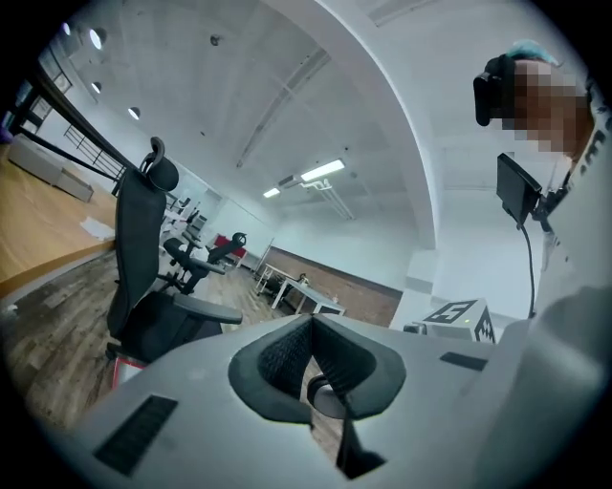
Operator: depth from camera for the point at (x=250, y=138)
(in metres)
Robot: About 3.2 metres
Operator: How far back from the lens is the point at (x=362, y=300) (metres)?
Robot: About 2.5 metres
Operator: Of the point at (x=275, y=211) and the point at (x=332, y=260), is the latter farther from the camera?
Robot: No
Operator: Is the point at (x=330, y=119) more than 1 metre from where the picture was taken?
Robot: Yes
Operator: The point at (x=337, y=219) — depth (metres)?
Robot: About 4.0 metres
